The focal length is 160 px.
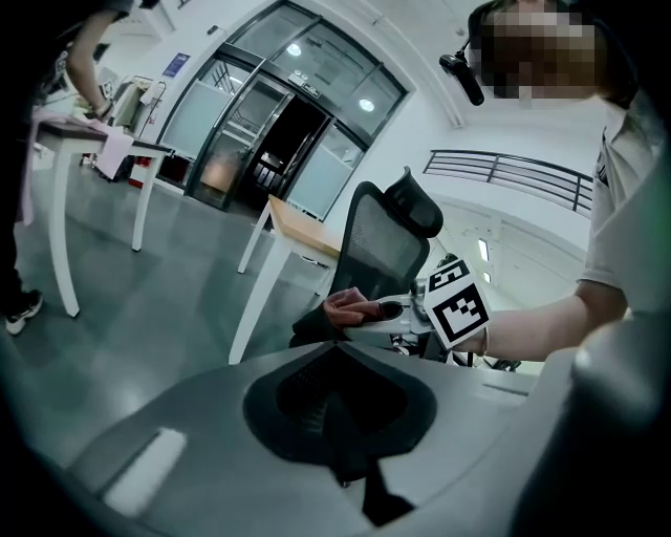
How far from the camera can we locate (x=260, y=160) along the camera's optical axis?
92.40 inches

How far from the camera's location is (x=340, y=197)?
3.076 m

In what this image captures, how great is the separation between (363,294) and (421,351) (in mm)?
386

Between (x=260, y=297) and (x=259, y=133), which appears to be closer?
(x=260, y=297)

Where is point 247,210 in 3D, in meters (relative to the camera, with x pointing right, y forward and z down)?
(-1.641, 2.688, -1.028)

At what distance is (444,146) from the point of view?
2.924 m

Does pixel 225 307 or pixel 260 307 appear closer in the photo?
pixel 260 307

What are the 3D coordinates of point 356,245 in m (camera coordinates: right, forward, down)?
(0.069, 0.494, -0.060)

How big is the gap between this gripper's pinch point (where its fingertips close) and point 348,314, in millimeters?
101

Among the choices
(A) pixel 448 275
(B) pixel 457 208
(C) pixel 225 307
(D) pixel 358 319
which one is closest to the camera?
(A) pixel 448 275

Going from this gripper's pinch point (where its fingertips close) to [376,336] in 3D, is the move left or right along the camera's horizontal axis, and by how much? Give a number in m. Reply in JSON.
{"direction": "right", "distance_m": 0.046}

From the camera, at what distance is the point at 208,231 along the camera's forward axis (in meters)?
1.558

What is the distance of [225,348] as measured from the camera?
2.234 ft

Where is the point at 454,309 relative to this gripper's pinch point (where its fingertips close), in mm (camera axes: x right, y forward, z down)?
(114, 27, -7)

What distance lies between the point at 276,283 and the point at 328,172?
2445 mm

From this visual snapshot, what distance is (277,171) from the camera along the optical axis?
2.563 m

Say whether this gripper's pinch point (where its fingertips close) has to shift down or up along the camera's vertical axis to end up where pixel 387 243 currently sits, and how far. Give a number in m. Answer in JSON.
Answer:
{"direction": "up", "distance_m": 0.131}

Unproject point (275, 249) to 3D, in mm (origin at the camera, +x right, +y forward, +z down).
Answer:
(-184, 468, -48)

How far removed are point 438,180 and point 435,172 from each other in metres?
0.448

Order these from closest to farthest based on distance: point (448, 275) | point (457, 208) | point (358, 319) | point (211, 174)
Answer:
point (448, 275), point (358, 319), point (211, 174), point (457, 208)

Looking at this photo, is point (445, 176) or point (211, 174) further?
point (445, 176)

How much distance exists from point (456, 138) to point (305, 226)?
4.701 metres

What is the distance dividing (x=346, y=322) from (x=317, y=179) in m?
3.163

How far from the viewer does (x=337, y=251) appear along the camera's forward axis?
1.700 feet

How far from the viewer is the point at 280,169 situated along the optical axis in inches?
101.04

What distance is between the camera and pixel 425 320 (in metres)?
0.167

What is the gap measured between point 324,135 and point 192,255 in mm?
2836
